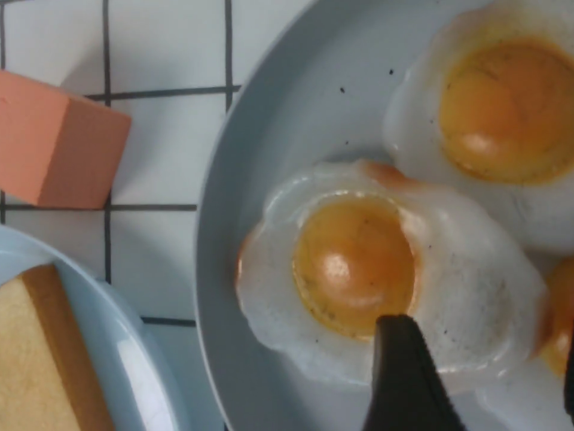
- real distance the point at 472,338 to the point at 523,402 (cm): 2.6
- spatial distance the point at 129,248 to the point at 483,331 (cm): 12.1
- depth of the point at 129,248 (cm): 19.5
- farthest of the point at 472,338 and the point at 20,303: point at 20,303
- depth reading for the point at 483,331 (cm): 14.3
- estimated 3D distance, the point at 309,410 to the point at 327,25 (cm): 11.9
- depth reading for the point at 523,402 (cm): 15.1
